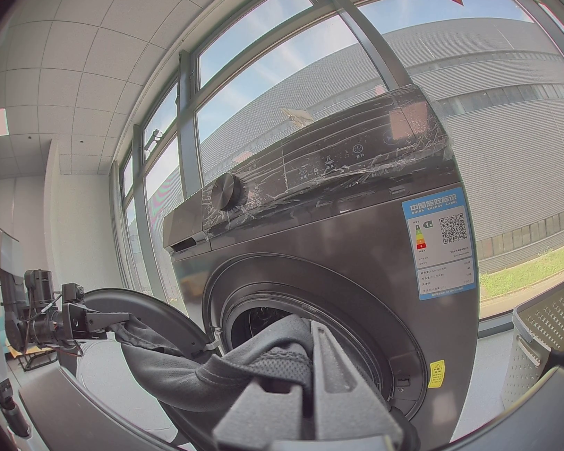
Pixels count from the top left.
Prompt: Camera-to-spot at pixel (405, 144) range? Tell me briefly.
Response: That's 14.2 centimetres.

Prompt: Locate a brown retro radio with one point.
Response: I can't answer that: there isn't a brown retro radio in the photo.

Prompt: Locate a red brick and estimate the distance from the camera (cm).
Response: I can't spot any red brick.

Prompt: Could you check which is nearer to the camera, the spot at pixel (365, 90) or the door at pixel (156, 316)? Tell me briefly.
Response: That would be the door at pixel (156, 316).

